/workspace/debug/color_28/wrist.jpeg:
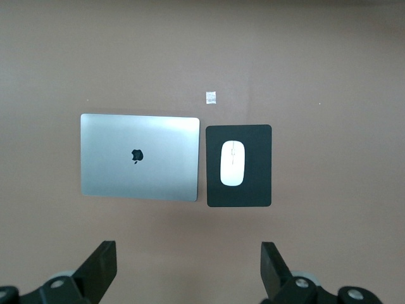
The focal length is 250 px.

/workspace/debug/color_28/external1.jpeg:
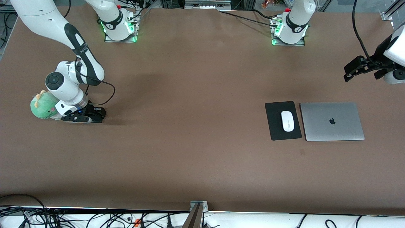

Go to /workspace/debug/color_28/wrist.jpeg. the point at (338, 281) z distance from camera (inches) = 24.9
